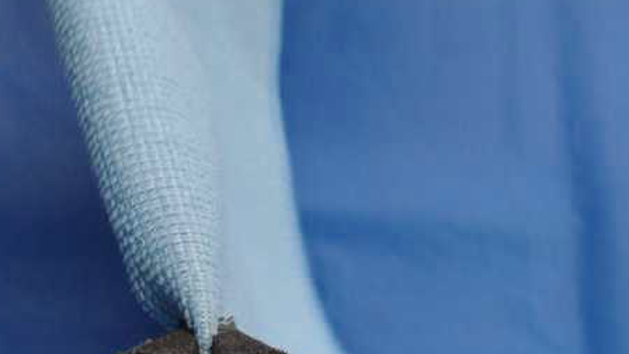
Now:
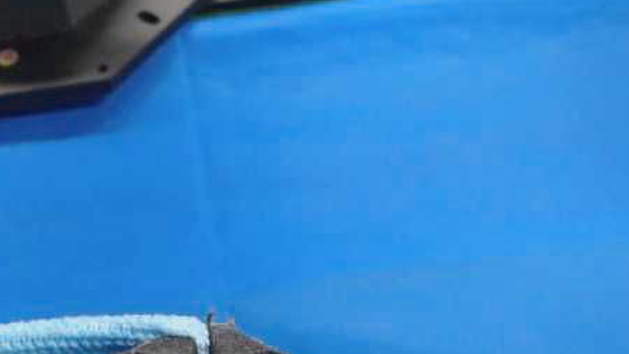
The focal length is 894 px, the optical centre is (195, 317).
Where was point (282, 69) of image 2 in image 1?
out of view
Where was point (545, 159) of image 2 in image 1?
out of view
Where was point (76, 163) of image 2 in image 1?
out of view
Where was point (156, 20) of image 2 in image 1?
out of view
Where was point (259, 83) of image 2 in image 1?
out of view
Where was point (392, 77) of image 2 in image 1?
out of view
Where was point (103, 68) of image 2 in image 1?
out of view
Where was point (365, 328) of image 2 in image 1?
out of view
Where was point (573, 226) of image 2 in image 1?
out of view
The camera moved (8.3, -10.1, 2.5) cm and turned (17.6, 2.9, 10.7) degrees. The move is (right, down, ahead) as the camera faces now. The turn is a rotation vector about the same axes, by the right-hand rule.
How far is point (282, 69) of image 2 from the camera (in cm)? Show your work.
Same point in image 1: out of view, so can't triangulate
Estimated depth ~ 44.9 cm
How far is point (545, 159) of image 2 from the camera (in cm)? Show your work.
Same point in image 1: out of view, so can't triangulate
Estimated depth ~ 41.1 cm
